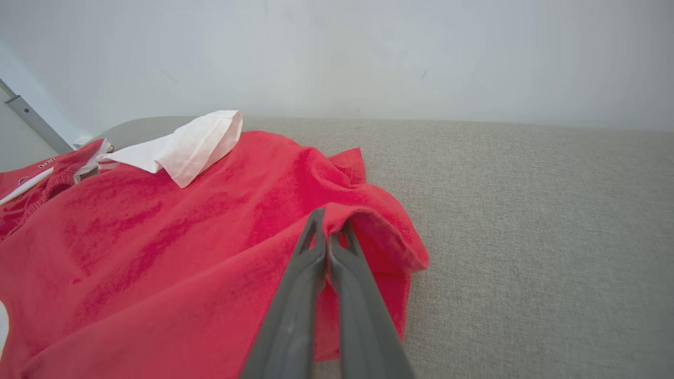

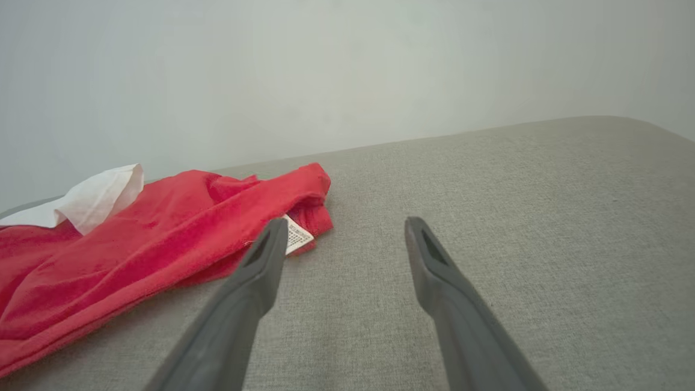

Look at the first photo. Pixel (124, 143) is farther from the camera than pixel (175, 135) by 0.09 m.
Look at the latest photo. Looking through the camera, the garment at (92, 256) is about 0.23 m away.
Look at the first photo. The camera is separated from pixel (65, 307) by 0.18 m.
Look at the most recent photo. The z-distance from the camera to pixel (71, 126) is 0.55 m.
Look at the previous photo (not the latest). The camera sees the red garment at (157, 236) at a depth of 0.21 m.
